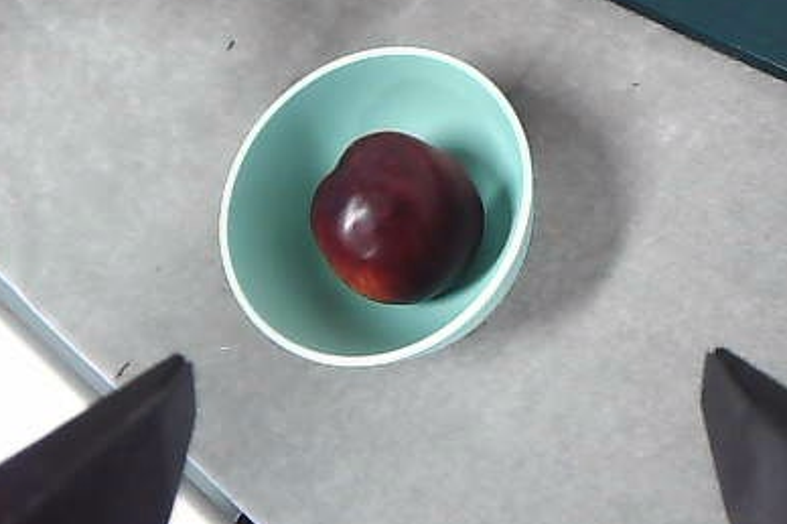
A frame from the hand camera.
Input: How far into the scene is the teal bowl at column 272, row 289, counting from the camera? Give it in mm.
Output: 325
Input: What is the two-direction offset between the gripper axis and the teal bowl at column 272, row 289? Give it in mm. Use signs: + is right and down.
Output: [-63, 88]
